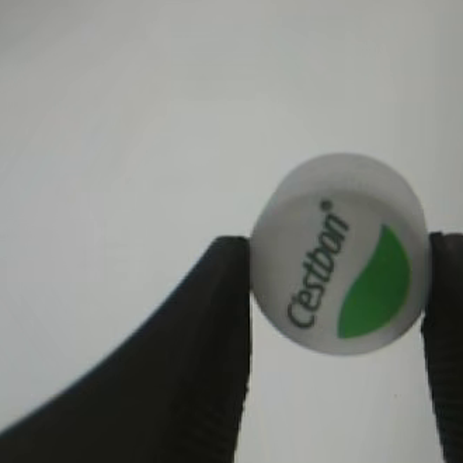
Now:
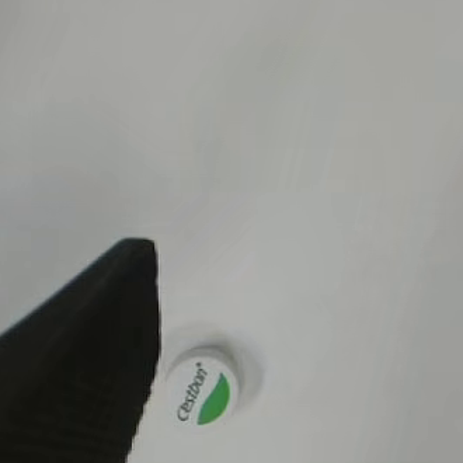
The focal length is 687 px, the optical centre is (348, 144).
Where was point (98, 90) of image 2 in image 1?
out of view
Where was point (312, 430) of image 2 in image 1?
[343, 18]
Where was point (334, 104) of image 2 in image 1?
out of view
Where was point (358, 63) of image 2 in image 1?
out of view
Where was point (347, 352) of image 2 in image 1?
out of view
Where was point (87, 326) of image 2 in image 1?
on the gripper
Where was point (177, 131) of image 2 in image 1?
out of view
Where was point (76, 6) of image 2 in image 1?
out of view
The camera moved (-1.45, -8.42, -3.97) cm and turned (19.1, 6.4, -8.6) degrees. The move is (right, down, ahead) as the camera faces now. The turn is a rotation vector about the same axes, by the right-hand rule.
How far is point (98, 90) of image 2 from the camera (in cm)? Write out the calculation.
In image 1: out of view, so can't triangulate
Depth ≈ 28.5 cm
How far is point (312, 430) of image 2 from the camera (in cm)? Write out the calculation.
In image 1: (343, 18)
Lens distortion: small
With the camera's turn undone = (343, 18) rotated by (-19.1, -6.4, 8.6) degrees = (267, 243)
Shift in y = 243 - 430 = -187 px
Pixels from centre = 243 - 144 = 99 px
Depth = (focal length × move down - pixels from centre × move ahead) / shift = (687 × (-8.42) - 99 × (-3.97)) / (-187) = (-5784.54 - (-393.03)) / (-187) = -5391.51 / (-187) = 28.8 cm
